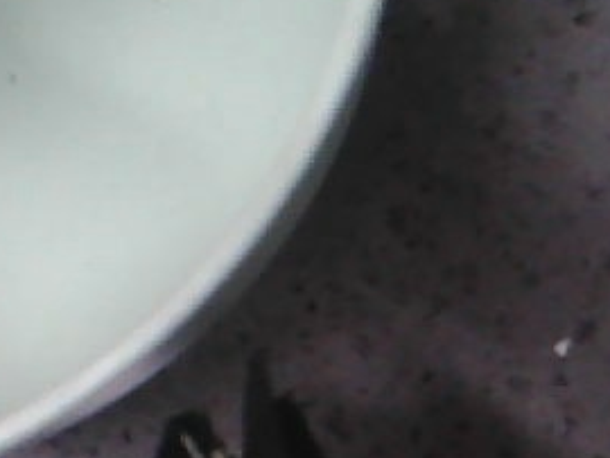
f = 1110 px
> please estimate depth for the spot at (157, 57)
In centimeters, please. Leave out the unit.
17.1
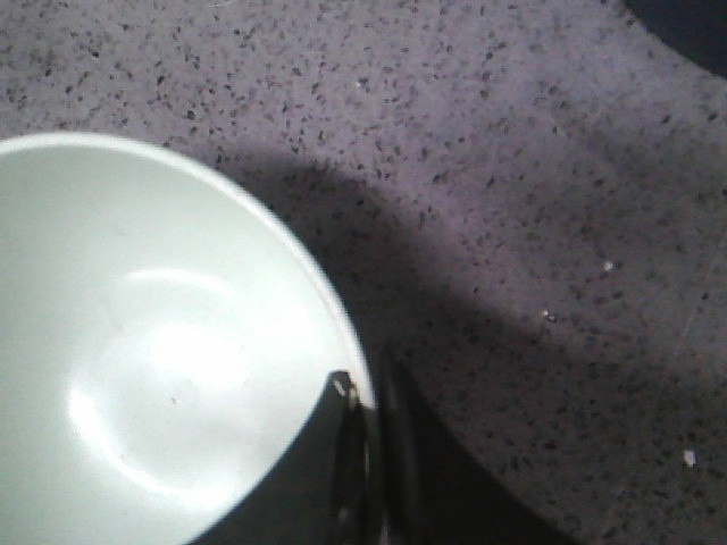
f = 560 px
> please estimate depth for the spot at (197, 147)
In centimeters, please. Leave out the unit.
17.7
